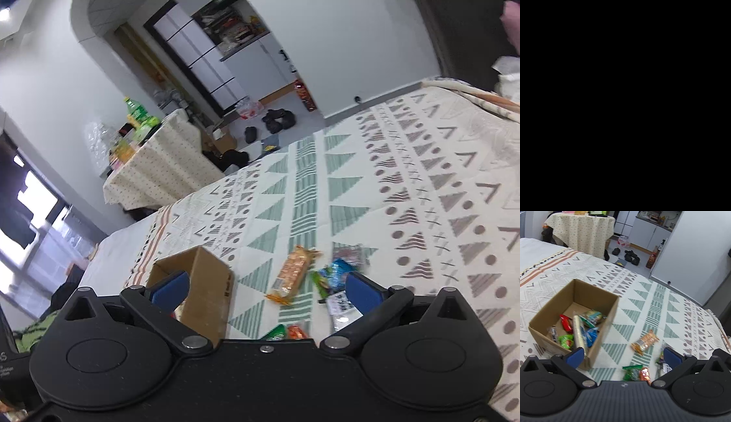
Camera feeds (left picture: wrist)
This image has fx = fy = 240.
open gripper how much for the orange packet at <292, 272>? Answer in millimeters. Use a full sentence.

Width-wise, the orange packet at <292, 272> comes in at 39 millimeters.

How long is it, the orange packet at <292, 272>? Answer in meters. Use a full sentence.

At full length, the orange packet at <292, 272> measures close to 0.097 meters.

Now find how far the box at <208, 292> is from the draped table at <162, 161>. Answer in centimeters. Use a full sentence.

The vector from the draped table at <162, 161> to the box at <208, 292> has a length of 81.3 centimeters.

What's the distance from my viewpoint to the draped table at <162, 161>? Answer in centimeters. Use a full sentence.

The draped table at <162, 161> is at a depth of 99.8 centimeters.

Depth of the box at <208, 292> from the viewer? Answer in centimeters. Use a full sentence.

The box at <208, 292> lies at roughly 36.9 centimeters from the camera.

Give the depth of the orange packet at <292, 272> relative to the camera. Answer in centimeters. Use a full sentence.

In camera coordinates, the orange packet at <292, 272> has a depth of 35.8 centimeters.

